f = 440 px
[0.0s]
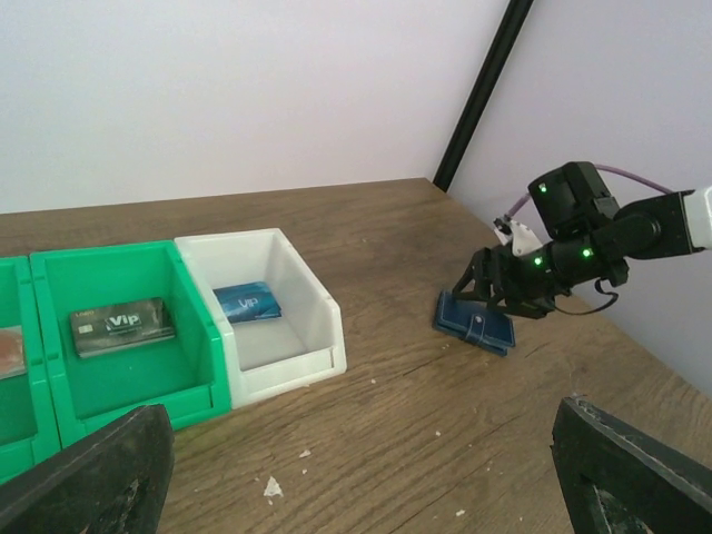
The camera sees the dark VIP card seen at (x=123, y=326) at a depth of 42.6 centimetres.
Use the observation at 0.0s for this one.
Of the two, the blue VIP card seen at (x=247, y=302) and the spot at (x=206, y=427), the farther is the blue VIP card seen at (x=247, y=302).
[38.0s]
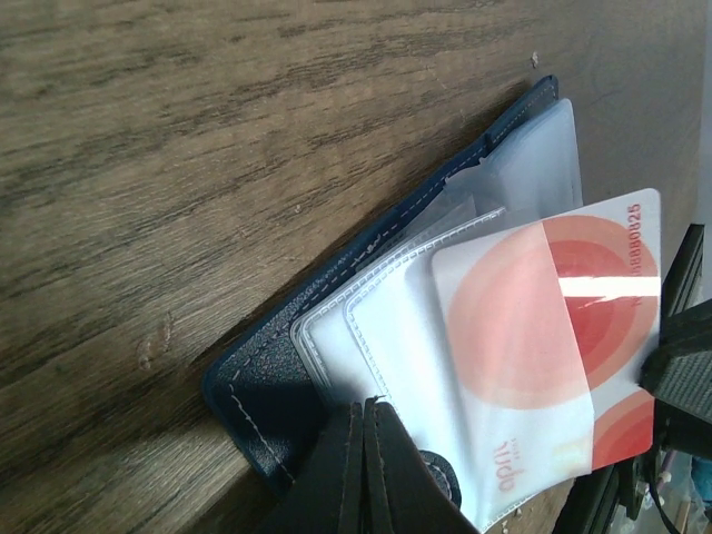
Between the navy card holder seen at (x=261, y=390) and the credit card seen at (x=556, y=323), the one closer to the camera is the navy card holder.
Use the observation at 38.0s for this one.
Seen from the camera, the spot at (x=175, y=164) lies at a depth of 6.8 centimetres.
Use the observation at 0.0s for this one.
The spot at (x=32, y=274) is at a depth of 35.8 centimetres.
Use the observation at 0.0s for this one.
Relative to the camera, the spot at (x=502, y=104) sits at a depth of 86.0 centimetres.
